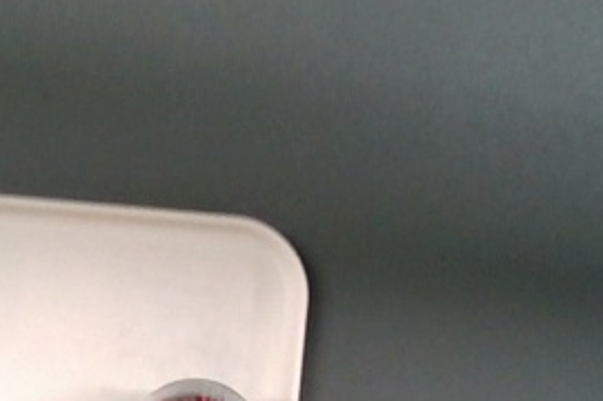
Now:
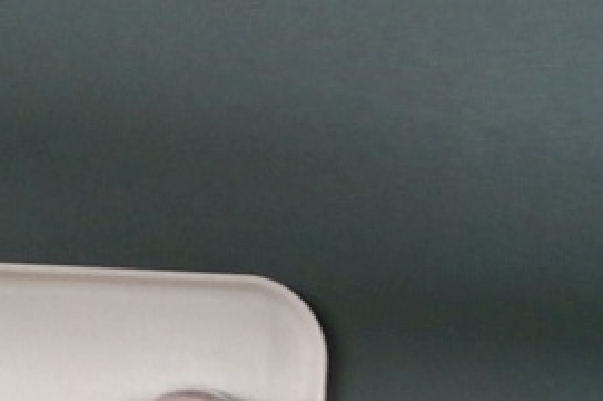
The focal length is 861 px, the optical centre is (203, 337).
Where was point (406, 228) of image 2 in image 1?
[388, 180]
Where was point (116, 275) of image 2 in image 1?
[114, 213]
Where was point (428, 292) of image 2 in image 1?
[406, 241]
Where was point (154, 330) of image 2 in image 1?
[148, 267]
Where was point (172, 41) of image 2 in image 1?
out of view
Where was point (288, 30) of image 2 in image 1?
out of view
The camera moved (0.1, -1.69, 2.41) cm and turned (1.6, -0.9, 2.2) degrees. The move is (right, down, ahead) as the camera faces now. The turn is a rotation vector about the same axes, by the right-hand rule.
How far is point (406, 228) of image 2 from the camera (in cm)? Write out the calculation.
Match in image 1: (388, 180)
Lens distortion: small
Without the rotation = (388, 180) rotated by (-1.6, 0.9, -2.2) degrees = (396, 197)
Parallax in y = 197 - 228 = -31 px
Pixels from centre = 197 - 337 = -140 px
Depth = (focal length * move down - pixels from centre * move ahead) / parallax = (861 * (-1.69) - (-140) * 2.41) / (-31) = (-1455.09 - (-337.4)) / (-31) = -1117.69 / (-31) = 36.1 cm
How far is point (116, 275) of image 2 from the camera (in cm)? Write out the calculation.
Match in image 1: (114, 213)
Lens distortion: small
Without the rotation = (114, 213) rotated by (-1.6, 0.9, -2.2) degrees = (124, 241)
Parallax in y = 241 - 275 = -34 px
Pixels from centre = 241 - 337 = -96 px
Depth = (focal length * move down - pixels from centre * move ahead) / parallax = (861 * (-1.69) - (-96) * 2.41) / (-34) = (-1455.09 - (-231.36)) / (-34) = -1223.73 / (-34) = 36.0 cm
